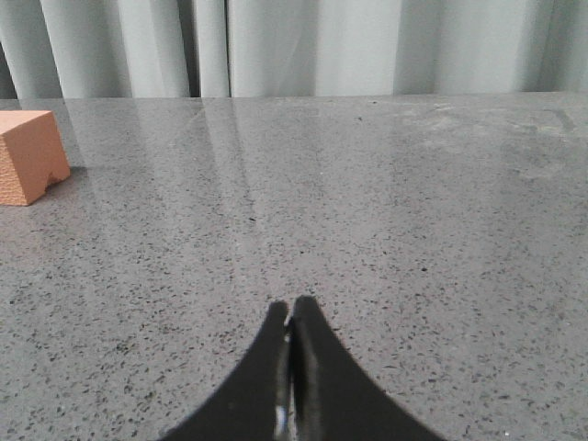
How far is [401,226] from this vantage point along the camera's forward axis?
1.026 ft

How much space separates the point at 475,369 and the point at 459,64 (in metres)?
0.512

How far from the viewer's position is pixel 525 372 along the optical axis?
0.199m

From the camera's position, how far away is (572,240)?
11.37 inches

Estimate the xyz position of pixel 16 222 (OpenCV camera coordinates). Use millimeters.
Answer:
(-203, 10, 338)

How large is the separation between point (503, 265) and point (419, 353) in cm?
9.2

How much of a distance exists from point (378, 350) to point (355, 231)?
0.109 metres

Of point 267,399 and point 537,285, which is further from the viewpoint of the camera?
point 537,285

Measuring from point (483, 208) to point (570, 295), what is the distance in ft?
0.329

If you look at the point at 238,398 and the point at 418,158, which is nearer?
the point at 238,398

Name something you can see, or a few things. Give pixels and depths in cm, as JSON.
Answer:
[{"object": "orange cube", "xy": [29, 154], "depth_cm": 36.0}]

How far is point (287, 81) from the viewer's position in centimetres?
64.4

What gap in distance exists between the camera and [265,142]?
0.476m

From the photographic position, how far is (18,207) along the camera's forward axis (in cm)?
36.1

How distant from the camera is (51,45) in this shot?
2.146 ft

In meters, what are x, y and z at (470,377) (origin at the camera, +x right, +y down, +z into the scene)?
(0.078, 0.072, 0.197)

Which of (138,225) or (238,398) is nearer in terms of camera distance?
(238,398)

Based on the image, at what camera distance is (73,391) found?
0.654ft
